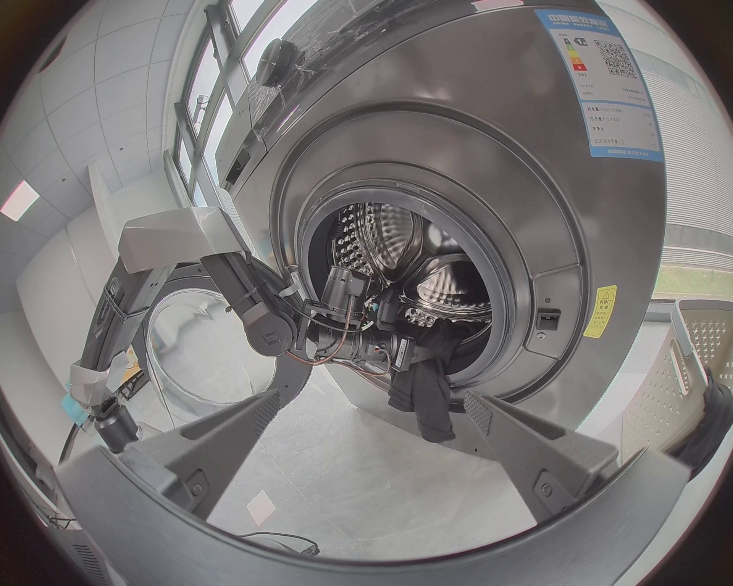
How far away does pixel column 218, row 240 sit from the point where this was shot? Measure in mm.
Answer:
about 182 millimeters
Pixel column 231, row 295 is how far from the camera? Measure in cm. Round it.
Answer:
about 20 centimeters
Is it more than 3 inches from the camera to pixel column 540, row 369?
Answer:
yes
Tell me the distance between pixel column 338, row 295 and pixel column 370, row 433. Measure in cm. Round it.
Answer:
about 53 centimeters
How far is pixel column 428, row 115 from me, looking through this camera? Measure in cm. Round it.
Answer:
about 11 centimeters
